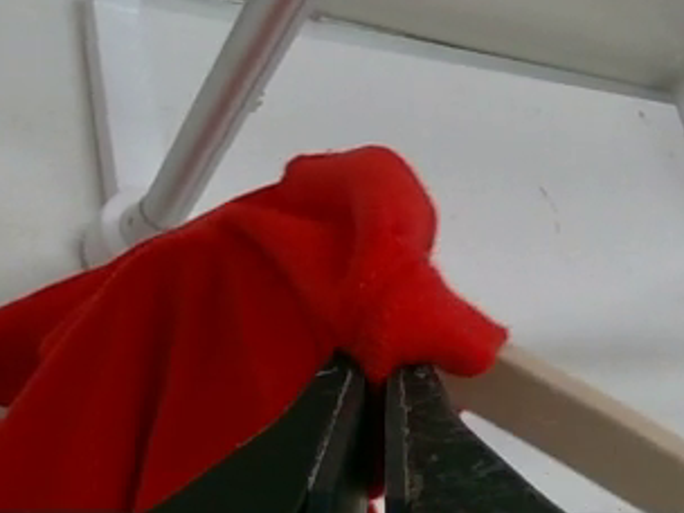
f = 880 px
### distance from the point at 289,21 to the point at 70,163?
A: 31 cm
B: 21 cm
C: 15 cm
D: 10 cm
B: 21 cm

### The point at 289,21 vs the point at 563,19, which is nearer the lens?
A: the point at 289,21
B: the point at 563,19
A: the point at 289,21

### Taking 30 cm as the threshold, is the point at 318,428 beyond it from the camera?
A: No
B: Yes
A: No

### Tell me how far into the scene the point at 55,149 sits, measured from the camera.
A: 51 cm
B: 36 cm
A: 51 cm

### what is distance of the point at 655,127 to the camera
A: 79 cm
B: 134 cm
A: 79 cm

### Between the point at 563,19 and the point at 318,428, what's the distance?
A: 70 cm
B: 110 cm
A: 70 cm

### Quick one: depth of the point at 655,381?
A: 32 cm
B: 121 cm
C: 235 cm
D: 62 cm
D: 62 cm

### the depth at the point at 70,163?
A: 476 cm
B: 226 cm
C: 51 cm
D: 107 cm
C: 51 cm

